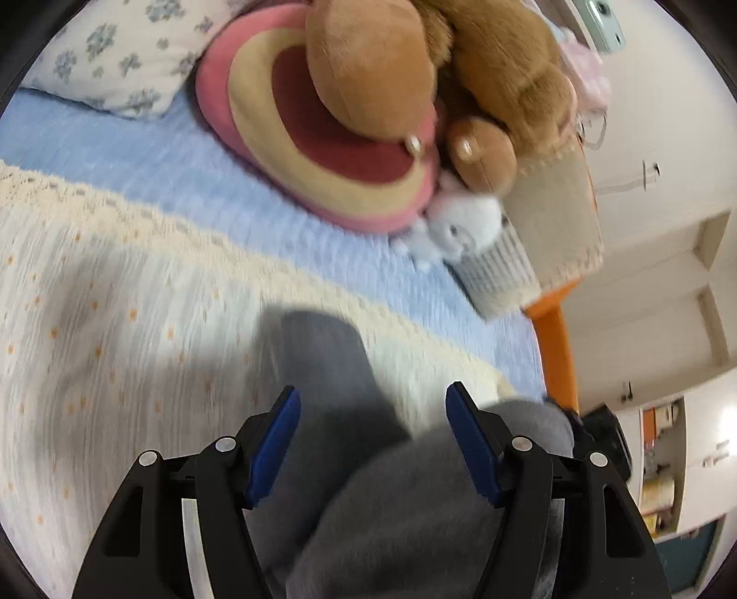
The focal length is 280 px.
> How far back from the lens is the spot at pixel (561, 174), in mm?
348
> How far back from the lens is the spot at pixel (182, 395), in mm?
149
> How far back from the lens is the spot at pixel (447, 190), in mm?
334
